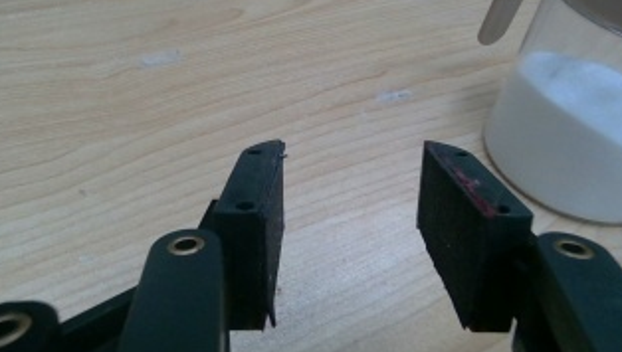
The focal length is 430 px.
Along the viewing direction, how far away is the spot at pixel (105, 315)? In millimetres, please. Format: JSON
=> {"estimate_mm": 64}
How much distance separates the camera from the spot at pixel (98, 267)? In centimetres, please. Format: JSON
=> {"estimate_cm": 14.5}
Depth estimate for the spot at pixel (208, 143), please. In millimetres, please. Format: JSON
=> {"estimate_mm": 188}
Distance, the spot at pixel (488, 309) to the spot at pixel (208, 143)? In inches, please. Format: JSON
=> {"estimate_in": 5.5}
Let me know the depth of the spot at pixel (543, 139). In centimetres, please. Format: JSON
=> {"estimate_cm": 16.7}
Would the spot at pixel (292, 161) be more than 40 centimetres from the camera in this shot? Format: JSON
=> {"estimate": false}
